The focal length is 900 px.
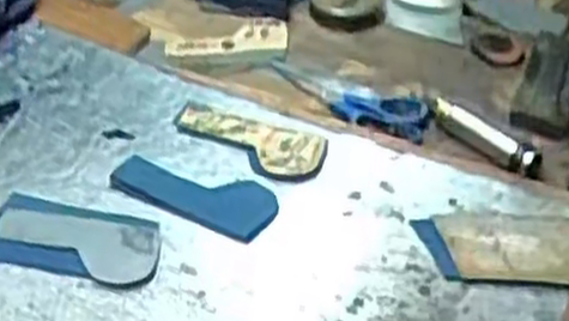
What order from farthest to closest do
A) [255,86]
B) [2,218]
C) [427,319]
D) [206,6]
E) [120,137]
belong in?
[206,6] > [255,86] > [120,137] > [2,218] > [427,319]

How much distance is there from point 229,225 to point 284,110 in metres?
0.17

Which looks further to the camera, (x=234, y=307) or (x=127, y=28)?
(x=127, y=28)

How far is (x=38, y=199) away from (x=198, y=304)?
16.8 centimetres

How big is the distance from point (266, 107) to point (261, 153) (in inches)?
2.84

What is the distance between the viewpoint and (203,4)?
37.79 inches

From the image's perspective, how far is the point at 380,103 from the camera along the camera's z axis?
2.720 feet

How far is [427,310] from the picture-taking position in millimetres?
621

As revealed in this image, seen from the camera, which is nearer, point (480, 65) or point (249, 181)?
point (249, 181)

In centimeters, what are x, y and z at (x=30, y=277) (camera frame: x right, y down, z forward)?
(-18.2, 8.4, 63.9)

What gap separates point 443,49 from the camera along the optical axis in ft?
3.02

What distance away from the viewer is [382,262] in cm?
65.7

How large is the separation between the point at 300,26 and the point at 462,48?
6.54 inches

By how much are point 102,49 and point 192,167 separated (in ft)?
0.62

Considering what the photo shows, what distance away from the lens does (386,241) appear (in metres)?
0.67

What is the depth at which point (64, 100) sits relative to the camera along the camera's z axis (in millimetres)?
799

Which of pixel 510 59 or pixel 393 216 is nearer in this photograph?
pixel 393 216

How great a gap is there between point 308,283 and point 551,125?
0.32 metres

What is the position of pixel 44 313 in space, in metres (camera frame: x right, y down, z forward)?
(-0.165, 0.105, 0.614)

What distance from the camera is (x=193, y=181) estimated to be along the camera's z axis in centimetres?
72.2

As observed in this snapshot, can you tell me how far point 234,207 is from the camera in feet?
2.27

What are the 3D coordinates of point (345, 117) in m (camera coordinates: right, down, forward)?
(0.056, -0.039, 0.823)

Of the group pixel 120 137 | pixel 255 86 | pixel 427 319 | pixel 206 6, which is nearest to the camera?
pixel 427 319
